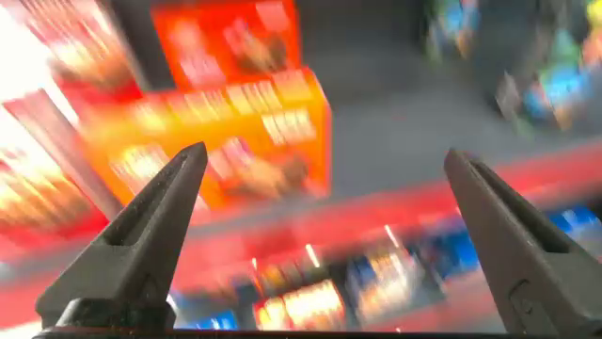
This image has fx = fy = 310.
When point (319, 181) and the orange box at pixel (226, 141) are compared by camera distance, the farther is point (319, 181).
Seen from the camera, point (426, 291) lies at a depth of 635mm.
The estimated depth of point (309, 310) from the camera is 557mm.
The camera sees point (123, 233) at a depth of 80mm.
